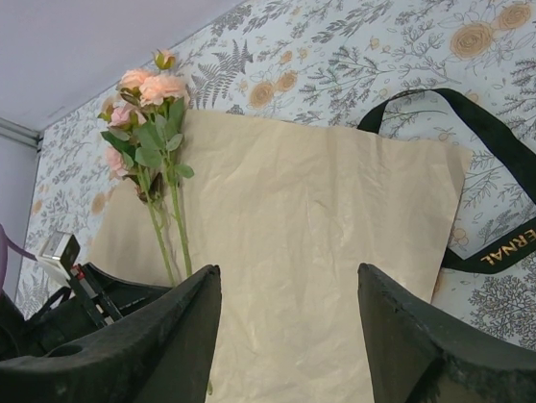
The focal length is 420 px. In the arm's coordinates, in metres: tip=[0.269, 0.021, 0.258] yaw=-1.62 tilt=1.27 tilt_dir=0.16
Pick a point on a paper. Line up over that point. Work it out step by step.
Paper: at (313, 200)
Where the gripper would land: (458, 322)
Gap right in the image ≈ -0.130 m
Gap up in the image ≈ 0.134 m
Image right, in the arm's axes = (cos(yaw), sin(yaw)) = (cos(-1.62), sin(-1.62)) = (-0.049, -0.999)
Image up, in the arm's axes = (-sin(yaw), cos(yaw)) = (0.999, -0.049)
Move = gap right × image right + gap up × image up = -0.130 × (-0.049, -0.999) + 0.134 × (0.999, -0.049) = (0.140, 0.123) m
Goal = tip + move = (0.269, 0.021) + (0.140, 0.123) = (0.409, 0.144) m
Length of the move = √(0.140² + 0.123²) = 0.186 m
Lined up to begin with (within 0.02 m)? 0.186 ≥ 0.02, so no
